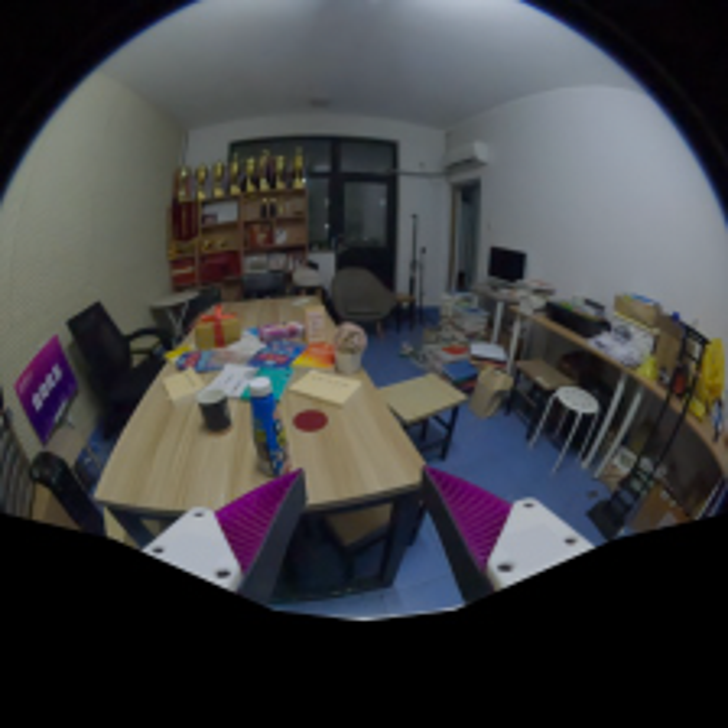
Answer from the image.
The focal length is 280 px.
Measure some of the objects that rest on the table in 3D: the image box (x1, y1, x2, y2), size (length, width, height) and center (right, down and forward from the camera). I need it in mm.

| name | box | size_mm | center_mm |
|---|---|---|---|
| blue spray can | [250, 377, 289, 478] | [63, 46, 216] | [-183, 144, 519] |

